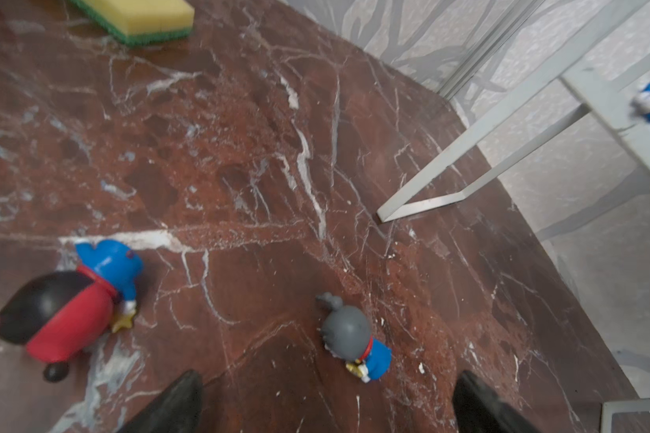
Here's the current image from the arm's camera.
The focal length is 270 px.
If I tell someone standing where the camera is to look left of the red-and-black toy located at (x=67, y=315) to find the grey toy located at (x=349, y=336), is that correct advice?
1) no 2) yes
1) no
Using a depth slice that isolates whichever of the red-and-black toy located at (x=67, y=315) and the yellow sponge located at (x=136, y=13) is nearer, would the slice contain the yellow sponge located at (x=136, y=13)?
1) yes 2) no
2) no
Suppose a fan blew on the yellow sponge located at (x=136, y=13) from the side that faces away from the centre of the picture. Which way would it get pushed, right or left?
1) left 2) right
2) right
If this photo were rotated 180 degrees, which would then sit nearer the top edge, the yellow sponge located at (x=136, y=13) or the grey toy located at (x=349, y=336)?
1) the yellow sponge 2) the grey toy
2) the grey toy
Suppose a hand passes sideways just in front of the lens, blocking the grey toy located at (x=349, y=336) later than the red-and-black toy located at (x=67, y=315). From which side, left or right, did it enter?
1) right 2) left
2) left
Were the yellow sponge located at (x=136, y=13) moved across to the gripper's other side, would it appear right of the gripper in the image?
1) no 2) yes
2) yes
